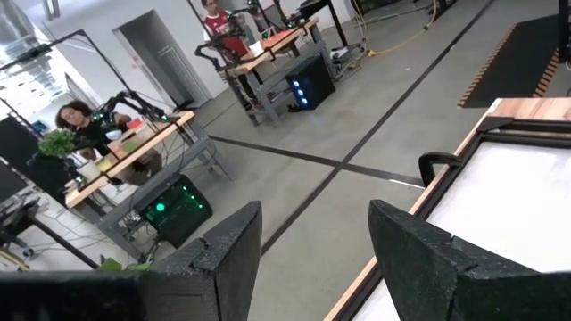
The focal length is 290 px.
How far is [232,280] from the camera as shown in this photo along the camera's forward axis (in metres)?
0.07

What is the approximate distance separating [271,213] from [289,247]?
426 mm

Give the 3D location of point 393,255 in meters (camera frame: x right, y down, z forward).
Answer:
(0.031, 0.027, 0.085)

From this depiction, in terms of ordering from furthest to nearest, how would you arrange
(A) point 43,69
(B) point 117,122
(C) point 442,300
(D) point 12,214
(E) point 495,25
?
(A) point 43,69
(E) point 495,25
(B) point 117,122
(D) point 12,214
(C) point 442,300

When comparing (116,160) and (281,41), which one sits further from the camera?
(281,41)

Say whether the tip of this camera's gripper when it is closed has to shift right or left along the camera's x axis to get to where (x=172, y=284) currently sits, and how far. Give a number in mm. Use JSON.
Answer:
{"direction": "left", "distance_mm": 27}

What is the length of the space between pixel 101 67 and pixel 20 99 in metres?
1.05

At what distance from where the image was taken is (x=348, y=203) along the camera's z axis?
1.98 meters

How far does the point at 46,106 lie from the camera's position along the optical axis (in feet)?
12.15

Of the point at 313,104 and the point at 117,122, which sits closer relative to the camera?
the point at 117,122

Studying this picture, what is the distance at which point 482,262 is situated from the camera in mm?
61

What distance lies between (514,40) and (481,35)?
0.49 m

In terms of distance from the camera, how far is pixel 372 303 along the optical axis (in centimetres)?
53.7

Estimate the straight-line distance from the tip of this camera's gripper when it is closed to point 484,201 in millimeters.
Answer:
618

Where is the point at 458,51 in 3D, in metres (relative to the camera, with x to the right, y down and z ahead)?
(1.788, -1.183, 3.009)

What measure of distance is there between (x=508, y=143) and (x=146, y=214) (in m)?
2.35

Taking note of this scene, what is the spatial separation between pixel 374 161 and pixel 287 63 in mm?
1787

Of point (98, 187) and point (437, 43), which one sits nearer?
point (98, 187)

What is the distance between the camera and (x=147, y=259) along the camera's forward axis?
95.77 inches

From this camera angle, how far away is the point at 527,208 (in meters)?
0.53

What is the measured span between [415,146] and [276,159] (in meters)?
1.38

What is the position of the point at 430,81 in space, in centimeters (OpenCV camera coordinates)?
(137.3, -79.2, 276.9)

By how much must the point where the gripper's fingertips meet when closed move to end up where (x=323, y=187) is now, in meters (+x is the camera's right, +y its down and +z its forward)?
(0.264, 0.169, 2.144)

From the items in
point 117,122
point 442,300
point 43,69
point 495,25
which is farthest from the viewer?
point 43,69

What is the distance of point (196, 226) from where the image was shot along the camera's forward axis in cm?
253.0

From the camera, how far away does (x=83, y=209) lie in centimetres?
228.9

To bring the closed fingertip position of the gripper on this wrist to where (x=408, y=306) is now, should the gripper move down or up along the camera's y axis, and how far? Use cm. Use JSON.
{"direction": "down", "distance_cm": 2.0}
